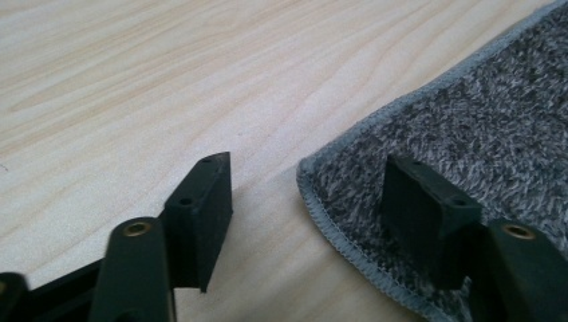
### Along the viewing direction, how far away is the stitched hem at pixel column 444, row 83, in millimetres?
roughly 135 millimeters

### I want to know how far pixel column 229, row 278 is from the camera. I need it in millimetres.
roughly 98 millimeters

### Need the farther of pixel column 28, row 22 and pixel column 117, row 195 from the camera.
pixel column 28, row 22

